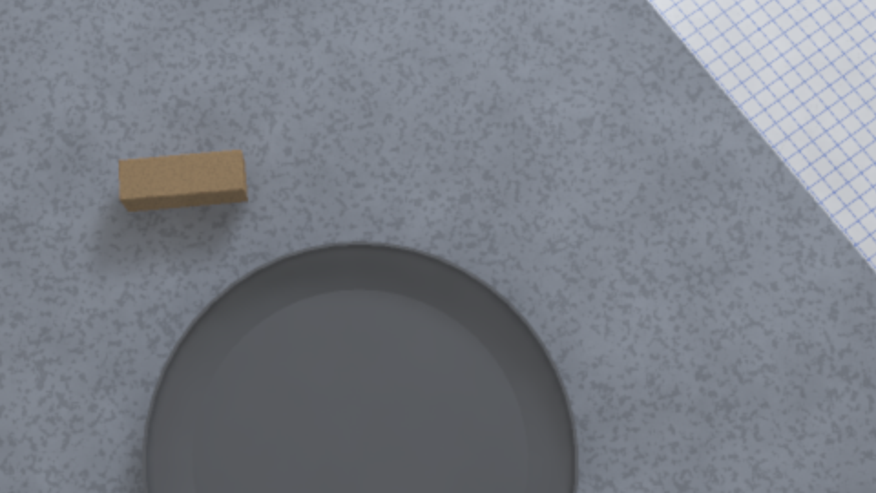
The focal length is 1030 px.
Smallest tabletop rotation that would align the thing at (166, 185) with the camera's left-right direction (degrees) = 7
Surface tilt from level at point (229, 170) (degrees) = 0
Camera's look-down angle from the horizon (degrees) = 75
